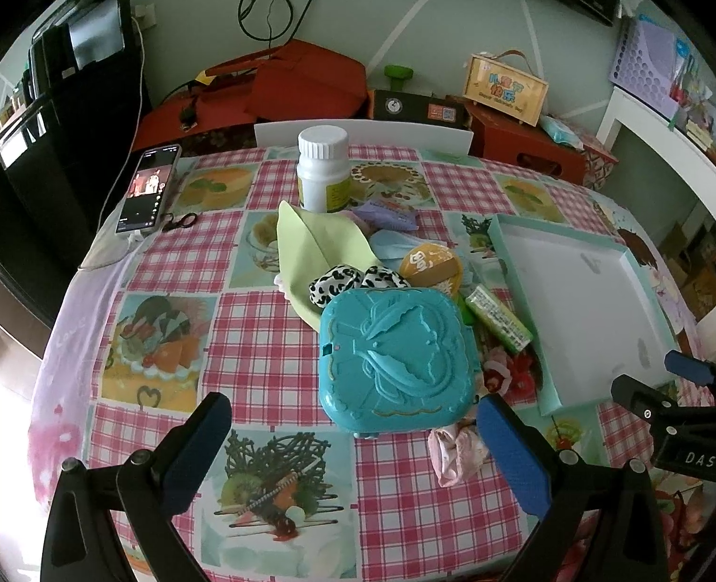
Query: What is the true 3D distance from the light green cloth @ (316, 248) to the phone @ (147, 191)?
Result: 11.7 inches
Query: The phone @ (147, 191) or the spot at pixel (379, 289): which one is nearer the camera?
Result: The spot at pixel (379, 289)
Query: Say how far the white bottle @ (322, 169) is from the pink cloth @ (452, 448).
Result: 10.5 inches
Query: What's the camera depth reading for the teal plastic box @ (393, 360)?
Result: 5.3 inches
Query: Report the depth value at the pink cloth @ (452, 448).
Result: 6.6 inches
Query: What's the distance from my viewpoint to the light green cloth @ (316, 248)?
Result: 9.4 inches
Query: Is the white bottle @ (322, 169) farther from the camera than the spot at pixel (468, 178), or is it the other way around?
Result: The spot at pixel (468, 178)
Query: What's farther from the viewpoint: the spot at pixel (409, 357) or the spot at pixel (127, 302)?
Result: The spot at pixel (127, 302)
